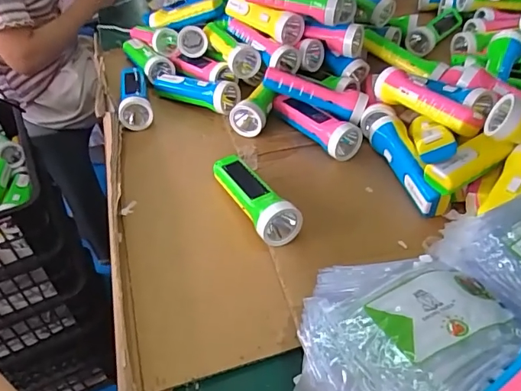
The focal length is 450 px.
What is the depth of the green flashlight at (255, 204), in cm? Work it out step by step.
Edges: (216, 160), (294, 238)
True span ~ 14.2 cm
Span in pixels = sqrt((294 - 216)**2 + (238 - 160)**2) = 110 px
Distance = focal length * true span / span in pixels = 450 * 14.2 / 110 = 58.1 cm
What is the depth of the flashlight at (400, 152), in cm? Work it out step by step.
Edges: (368, 106), (439, 215)
True span ~ 18.1 cm
Span in pixels = sqrt((439 - 368)**2 + (215 - 106)**2) = 130 px
Distance = focal length * true span / span in pixels = 450 * 18.1 / 130 = 62.7 cm
